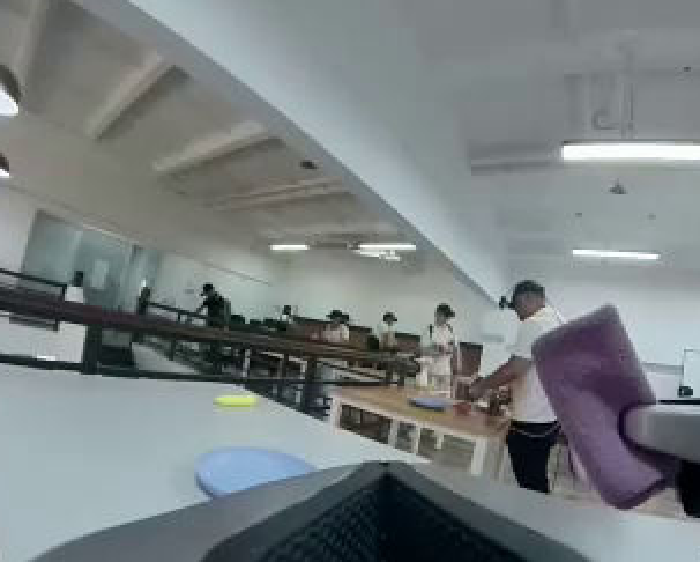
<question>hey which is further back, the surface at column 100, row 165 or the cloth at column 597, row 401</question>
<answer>surface at column 100, row 165</answer>
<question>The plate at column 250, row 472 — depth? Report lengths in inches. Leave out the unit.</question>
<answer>26.4</answer>
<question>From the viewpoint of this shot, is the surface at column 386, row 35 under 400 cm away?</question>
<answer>Yes.</answer>
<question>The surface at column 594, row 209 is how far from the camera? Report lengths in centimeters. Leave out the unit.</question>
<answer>431.0</answer>
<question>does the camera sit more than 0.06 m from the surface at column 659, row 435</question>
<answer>Yes.</answer>
